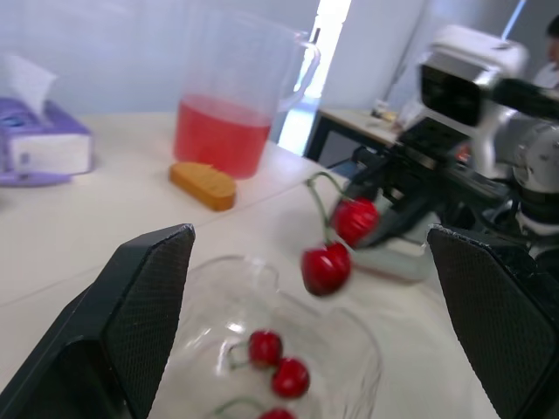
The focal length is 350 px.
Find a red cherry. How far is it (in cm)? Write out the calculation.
Location: (292, 379)
Opposite edges: (272, 377), (309, 377)
Size in pixels = 309 - 272 = 37 px
Physical size ≈ 2.9 cm
Distance from the camera = focal length · physical size / size in pixels = 350 · 2.9 / 37 = 27.4 cm
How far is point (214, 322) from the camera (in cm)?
30.0
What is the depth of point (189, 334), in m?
0.280
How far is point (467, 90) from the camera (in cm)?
18.7
